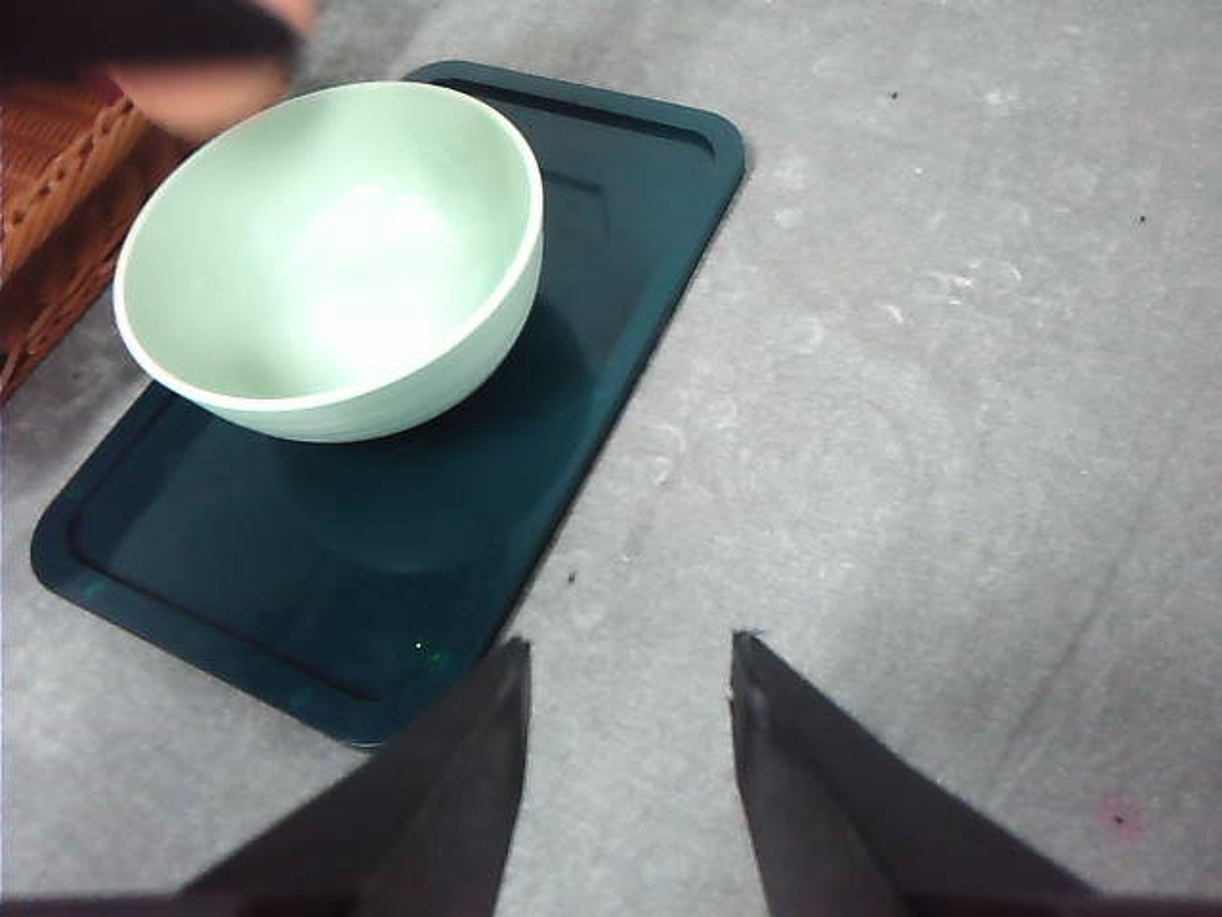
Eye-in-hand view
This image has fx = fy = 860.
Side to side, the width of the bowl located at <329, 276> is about 129 mm.
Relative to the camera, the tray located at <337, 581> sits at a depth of 272 mm.
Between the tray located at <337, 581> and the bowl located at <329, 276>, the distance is 114 mm.
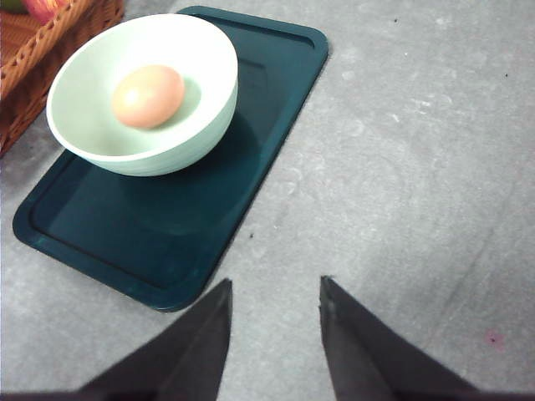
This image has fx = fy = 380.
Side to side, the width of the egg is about 57 mm.
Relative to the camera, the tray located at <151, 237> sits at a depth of 269 mm.
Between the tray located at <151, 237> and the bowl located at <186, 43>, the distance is 152 mm.
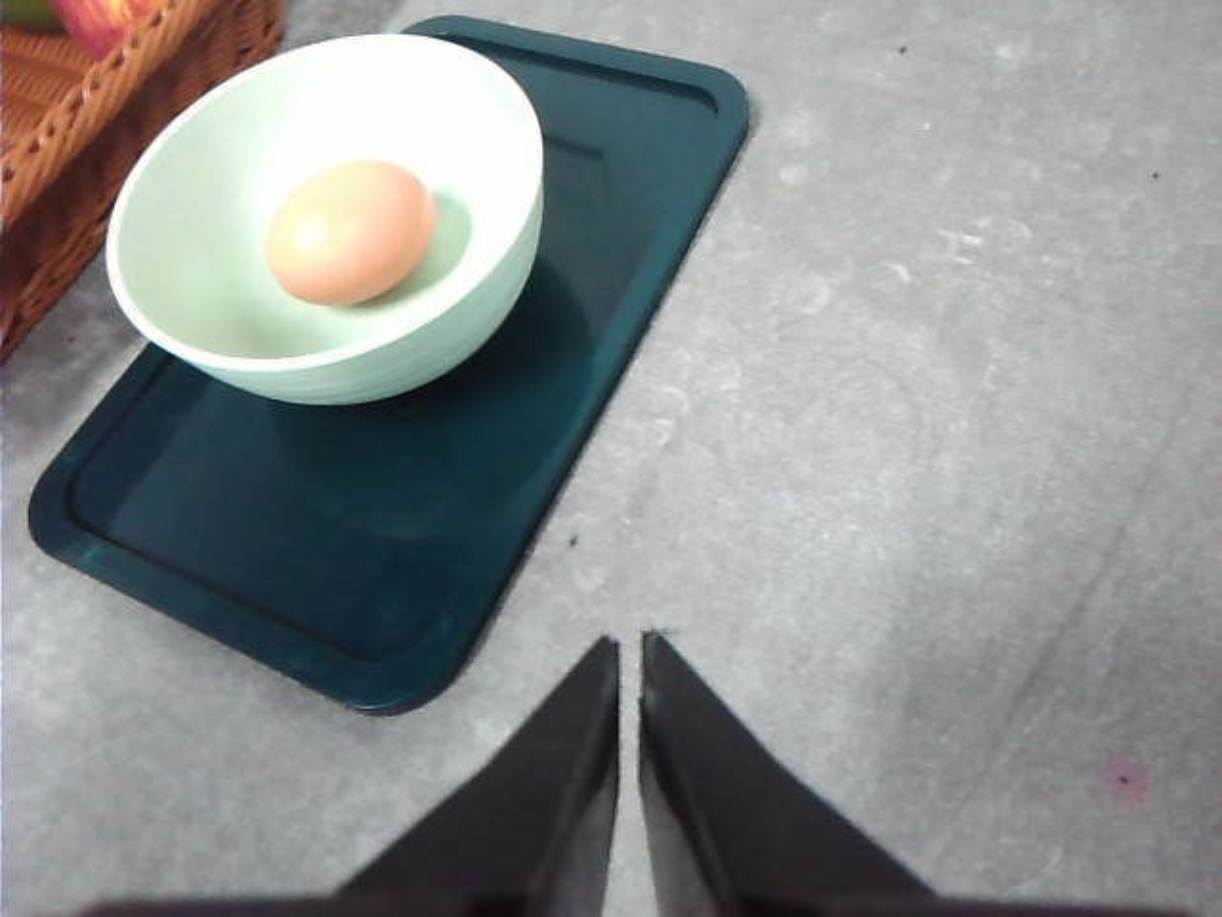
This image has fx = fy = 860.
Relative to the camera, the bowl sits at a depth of 297 mm.
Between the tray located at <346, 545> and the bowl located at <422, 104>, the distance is 152 mm.
